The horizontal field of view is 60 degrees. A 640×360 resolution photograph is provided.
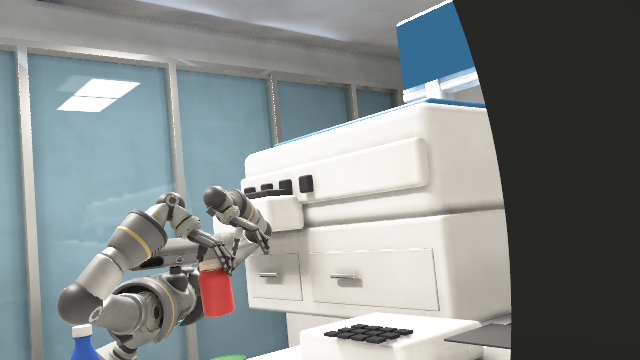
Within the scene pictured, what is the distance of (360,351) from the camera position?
1.300m

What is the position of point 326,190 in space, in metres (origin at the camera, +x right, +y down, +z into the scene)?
(0.025, 0.040, 2.118)

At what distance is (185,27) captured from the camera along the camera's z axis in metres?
4.759

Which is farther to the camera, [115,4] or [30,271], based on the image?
[115,4]

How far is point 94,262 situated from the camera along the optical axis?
4.066ft

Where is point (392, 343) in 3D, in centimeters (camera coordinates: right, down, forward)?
(16.2, 36.5, 123.3)

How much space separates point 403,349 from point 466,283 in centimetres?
62.9

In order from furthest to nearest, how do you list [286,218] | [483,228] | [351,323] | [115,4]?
[115,4] > [286,218] > [483,228] > [351,323]

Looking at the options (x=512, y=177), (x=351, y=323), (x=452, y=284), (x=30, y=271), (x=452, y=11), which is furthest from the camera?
(x=30, y=271)

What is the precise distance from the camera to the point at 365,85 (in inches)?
231.58

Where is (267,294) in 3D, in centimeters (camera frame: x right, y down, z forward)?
(-23.7, 51.7, 249.7)

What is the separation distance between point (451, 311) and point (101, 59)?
3.533 metres

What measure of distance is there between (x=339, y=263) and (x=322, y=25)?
136.07 inches

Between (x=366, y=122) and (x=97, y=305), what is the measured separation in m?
1.128

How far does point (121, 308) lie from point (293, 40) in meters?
4.405

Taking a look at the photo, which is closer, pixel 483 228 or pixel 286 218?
pixel 483 228

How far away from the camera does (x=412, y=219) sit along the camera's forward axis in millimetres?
1836

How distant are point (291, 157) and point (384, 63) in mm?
4227

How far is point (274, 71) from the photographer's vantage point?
514.9cm

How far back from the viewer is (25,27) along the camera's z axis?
3.956 m

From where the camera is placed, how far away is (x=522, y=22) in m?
0.021

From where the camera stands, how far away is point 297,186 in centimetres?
226.1

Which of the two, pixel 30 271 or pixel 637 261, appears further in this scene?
pixel 30 271
